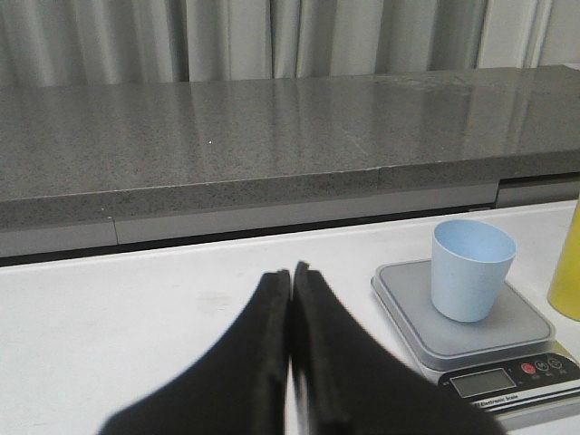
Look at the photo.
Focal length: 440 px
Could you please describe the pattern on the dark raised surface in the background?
It has a fine speckled pattern.
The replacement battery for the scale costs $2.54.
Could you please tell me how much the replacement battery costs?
$2.54
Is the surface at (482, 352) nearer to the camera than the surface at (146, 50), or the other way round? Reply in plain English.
Between the surface at (146, 50) and the surface at (482, 352), the one that comes first in depth is the surface at (482, 352).
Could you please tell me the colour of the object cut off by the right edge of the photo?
Yellow
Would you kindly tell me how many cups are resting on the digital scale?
One cup
